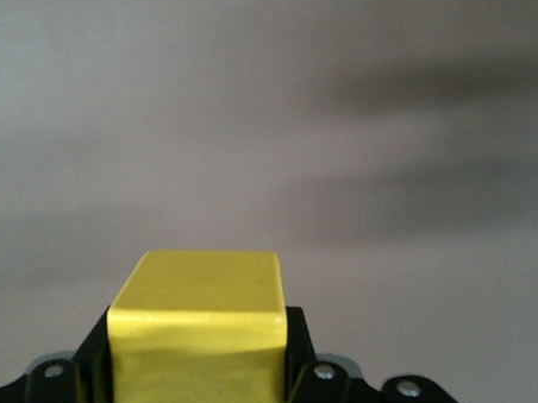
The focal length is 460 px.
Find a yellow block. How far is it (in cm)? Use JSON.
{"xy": [199, 318], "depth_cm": 12.7}
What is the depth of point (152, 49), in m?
0.328
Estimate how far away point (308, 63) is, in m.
0.326
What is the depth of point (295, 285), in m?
0.364
